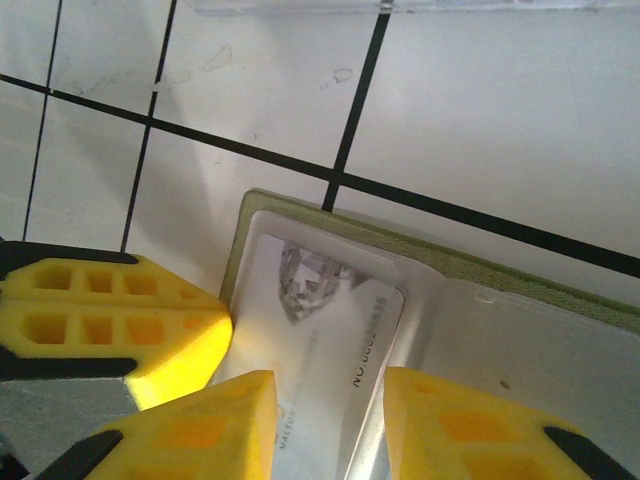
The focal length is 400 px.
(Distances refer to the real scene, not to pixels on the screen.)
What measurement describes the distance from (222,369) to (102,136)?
0.131 metres

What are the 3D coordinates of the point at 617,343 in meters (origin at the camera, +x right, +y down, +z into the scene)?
(0.060, 0.020, 0.079)

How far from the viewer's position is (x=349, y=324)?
109 mm

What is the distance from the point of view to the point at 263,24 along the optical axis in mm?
137

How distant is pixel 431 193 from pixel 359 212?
0.071 feet

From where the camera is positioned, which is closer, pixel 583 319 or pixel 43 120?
pixel 583 319

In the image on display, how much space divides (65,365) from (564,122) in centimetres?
13.0

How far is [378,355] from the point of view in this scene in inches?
4.08

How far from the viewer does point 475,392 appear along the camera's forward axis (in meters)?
0.075

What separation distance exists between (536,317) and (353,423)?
0.179 ft

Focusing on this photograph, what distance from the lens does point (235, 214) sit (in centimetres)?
14.4

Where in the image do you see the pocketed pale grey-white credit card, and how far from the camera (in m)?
(320, 320), 0.114 m

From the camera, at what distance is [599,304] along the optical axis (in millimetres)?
85

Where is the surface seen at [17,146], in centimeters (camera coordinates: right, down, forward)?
(-18.6, -6.0, 24.1)

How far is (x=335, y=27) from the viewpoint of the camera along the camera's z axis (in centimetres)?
12.1

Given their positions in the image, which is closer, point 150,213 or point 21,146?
point 150,213

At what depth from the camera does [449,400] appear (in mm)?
72

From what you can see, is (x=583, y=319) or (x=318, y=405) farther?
(x=318, y=405)
